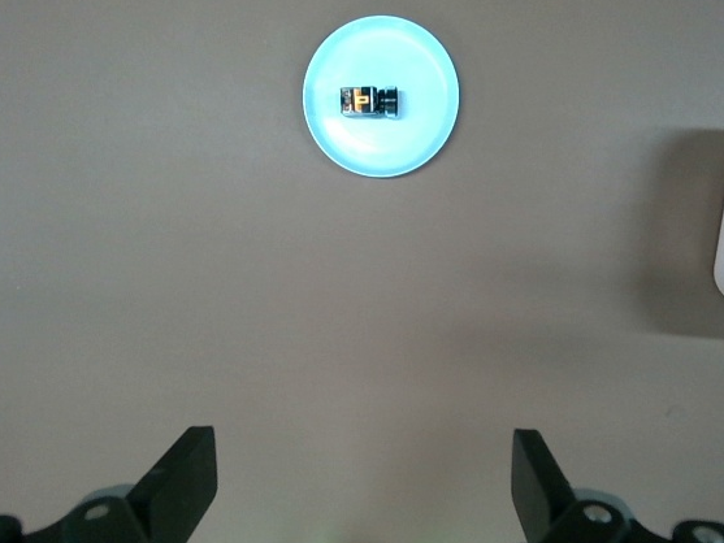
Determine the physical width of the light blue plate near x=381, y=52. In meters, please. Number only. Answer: 0.185
